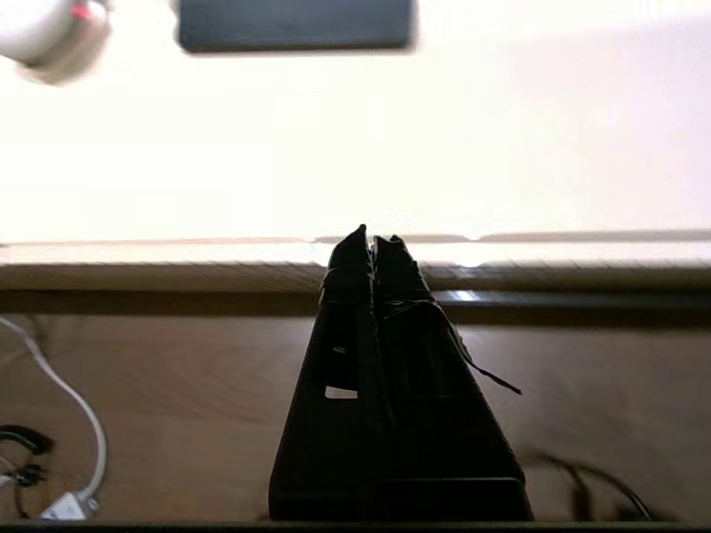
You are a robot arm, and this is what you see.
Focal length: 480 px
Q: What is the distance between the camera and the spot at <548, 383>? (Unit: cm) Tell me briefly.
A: About 79.5 cm.
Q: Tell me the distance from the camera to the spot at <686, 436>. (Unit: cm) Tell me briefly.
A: Somewhere near 77.3 cm.
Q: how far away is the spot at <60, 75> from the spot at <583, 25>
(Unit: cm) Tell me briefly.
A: Close to 47.0 cm.
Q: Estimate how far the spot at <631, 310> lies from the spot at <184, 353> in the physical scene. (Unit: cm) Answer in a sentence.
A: It comes to 73.7 cm.
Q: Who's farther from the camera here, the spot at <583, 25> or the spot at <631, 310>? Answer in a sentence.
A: The spot at <631, 310> lies farther out.
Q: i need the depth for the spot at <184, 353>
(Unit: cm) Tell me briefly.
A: Approximately 80.4 cm.
